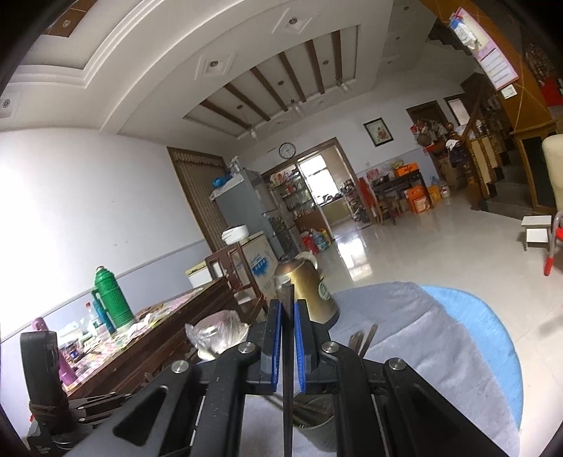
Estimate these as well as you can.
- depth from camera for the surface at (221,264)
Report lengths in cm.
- 174.5 cm
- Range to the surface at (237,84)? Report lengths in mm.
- 2145 mm
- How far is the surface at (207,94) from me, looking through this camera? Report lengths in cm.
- 197.3 cm
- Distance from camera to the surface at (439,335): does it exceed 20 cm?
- Yes
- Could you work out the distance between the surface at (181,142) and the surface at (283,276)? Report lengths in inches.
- 122.4 in
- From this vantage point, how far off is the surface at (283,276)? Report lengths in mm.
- 563 mm
